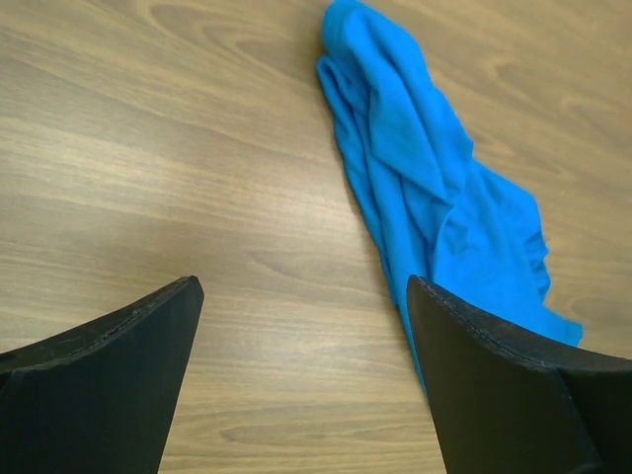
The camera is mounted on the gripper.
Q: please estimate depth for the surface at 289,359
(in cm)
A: About 30.2 cm.
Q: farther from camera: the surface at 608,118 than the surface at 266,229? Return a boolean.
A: True
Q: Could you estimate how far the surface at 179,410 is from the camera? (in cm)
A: About 27.2 cm.
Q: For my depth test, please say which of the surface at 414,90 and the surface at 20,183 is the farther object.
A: The surface at 414,90.
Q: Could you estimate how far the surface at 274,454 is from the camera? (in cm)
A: About 30.4 cm.
